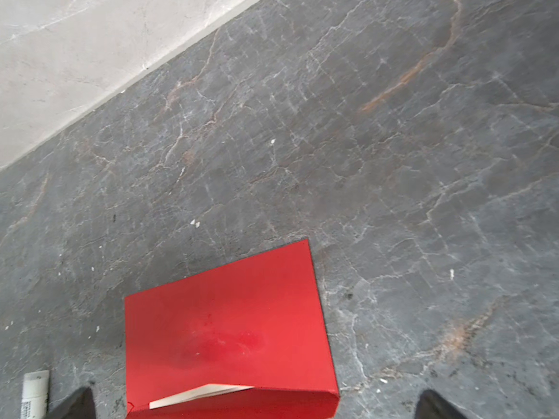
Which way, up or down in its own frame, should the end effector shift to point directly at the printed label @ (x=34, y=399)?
down
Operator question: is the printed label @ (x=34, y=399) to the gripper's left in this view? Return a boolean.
true
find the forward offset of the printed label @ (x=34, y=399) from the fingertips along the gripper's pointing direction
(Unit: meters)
roughly 0.189 meters
